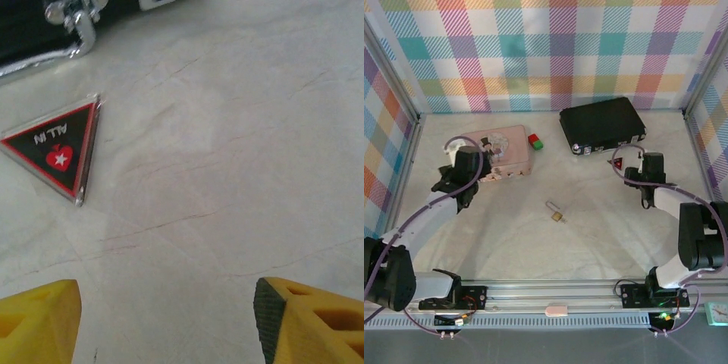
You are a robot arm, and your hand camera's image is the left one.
Input: By how much should the gripper move forward to bring its tips level with the triangular token at pixel (53, 151)? No need to be exact.
Output: roughly 0.09 meters
Input: Could you tell me how far to the left or right the triangular token at pixel (53, 151) is from the fingers? No need to be exact.
Output: left by 0.06 meters
